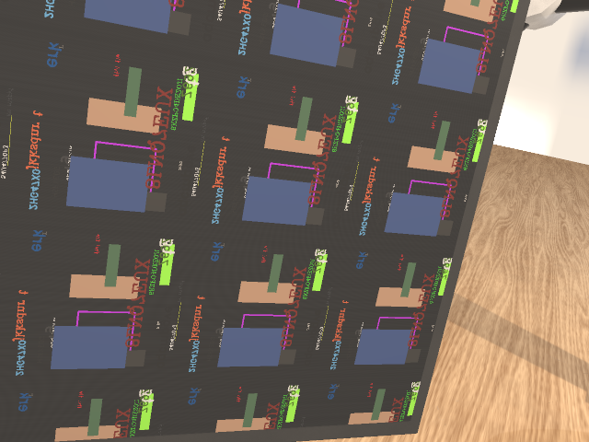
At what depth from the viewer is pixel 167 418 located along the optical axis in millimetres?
376

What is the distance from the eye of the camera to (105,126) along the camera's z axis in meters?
0.31

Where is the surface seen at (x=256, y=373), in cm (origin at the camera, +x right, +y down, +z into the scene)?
(-2.3, 9.4, 38.7)

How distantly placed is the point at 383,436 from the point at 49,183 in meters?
0.43

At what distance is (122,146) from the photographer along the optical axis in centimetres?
32.0

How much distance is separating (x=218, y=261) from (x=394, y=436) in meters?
0.35

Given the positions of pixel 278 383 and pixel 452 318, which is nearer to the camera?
pixel 278 383

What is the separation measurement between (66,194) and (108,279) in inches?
2.00

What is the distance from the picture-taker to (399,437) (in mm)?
616

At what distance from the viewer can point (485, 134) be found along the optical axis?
0.39m

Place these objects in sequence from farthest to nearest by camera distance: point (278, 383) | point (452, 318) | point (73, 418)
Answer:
point (452, 318) > point (278, 383) > point (73, 418)

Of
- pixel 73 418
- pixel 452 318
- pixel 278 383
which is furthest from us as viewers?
pixel 452 318

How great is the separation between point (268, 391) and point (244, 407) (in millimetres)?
17

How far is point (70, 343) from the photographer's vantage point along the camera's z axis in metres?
0.34

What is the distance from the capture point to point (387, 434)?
0.44 m

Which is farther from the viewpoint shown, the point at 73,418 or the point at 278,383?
the point at 278,383

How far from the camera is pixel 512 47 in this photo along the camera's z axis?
0.38 meters

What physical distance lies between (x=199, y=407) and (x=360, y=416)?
0.11 m

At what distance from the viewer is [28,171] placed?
309 mm

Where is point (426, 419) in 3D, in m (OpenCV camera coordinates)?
(0.140, 0.210, 0.658)

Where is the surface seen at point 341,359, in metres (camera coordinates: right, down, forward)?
(0.031, 0.090, 0.406)

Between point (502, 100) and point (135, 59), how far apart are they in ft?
0.73
